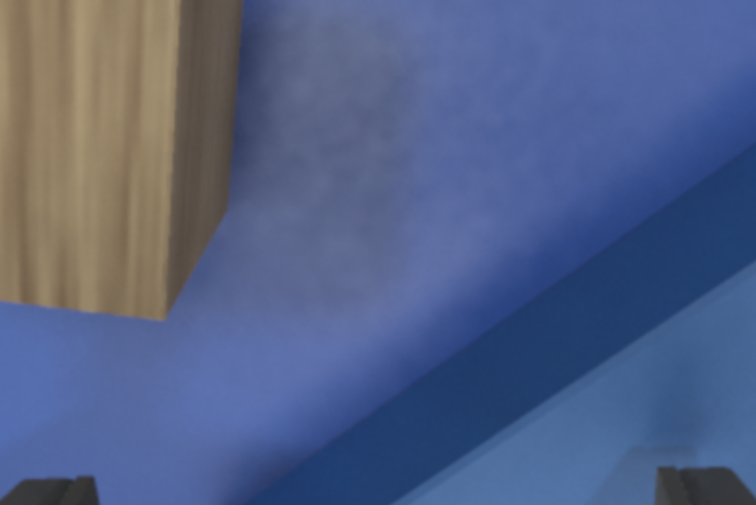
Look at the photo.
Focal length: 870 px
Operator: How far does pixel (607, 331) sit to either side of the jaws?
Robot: 31 millimetres to the right
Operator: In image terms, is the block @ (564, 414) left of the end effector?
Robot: no
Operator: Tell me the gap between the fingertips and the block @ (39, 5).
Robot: ~69 millimetres
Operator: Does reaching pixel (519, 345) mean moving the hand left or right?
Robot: right
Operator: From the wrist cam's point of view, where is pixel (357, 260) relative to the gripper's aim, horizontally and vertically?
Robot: 5 millimetres to the left; 17 millimetres up
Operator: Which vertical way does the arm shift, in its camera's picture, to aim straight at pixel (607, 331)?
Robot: up
